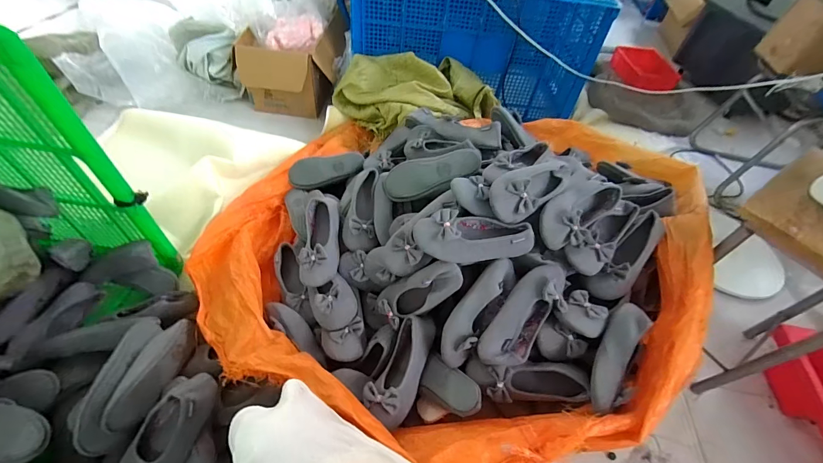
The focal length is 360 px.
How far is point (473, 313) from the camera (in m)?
0.69
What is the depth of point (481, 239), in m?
0.69
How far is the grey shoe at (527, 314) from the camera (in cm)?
70.5
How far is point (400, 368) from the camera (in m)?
0.68
